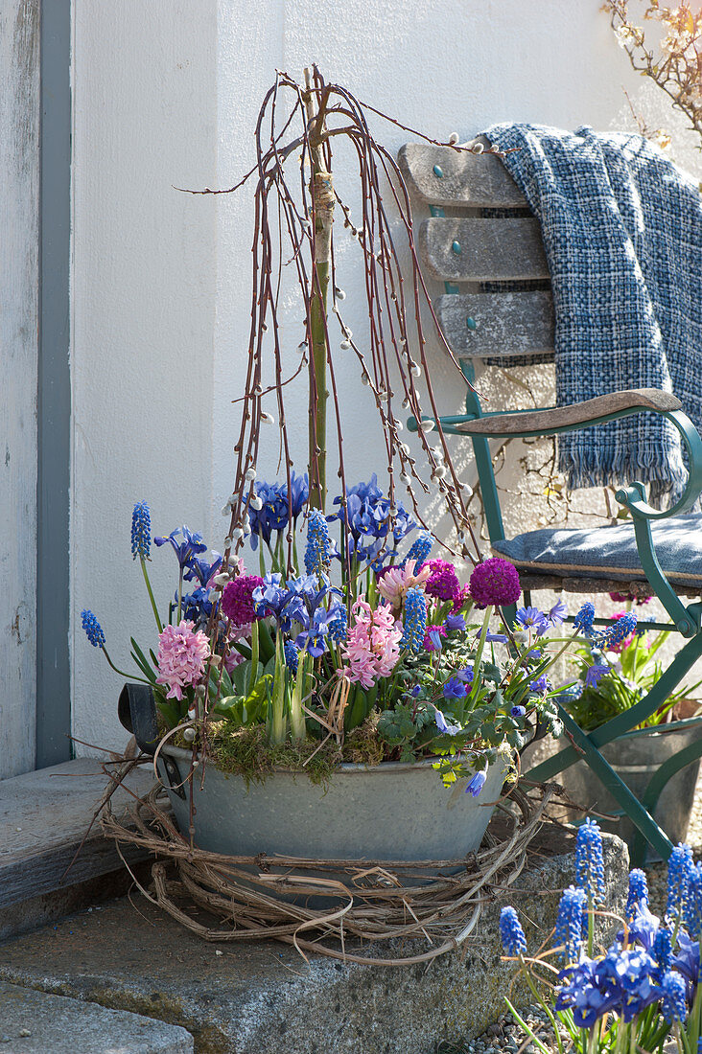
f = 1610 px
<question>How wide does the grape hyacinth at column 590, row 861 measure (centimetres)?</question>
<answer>Width-wise, the grape hyacinth at column 590, row 861 comes in at 3cm.</answer>
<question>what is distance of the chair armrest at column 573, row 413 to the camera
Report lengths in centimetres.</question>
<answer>Seen from the camera, the chair armrest at column 573, row 413 lies at a depth of 243cm.</answer>
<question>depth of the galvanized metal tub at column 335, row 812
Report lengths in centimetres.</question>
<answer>In camera coordinates, the galvanized metal tub at column 335, row 812 has a depth of 199cm.</answer>
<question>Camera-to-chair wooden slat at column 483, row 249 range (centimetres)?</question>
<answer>From the look of it, the chair wooden slat at column 483, row 249 is 296cm from the camera.</answer>
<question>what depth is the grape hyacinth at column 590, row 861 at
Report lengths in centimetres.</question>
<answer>Looking through the camera, the grape hyacinth at column 590, row 861 is about 173cm away.</answer>
